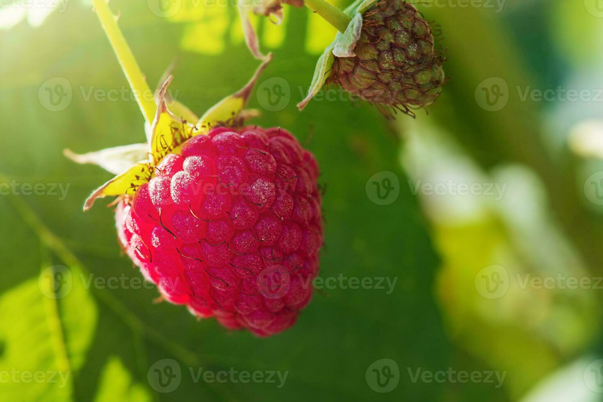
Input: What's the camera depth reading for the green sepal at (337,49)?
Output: roughly 75 millimetres
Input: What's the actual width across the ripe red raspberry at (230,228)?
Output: roughly 20 millimetres
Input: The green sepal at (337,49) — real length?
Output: roughly 12 millimetres
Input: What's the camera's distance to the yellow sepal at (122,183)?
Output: roughly 84 millimetres
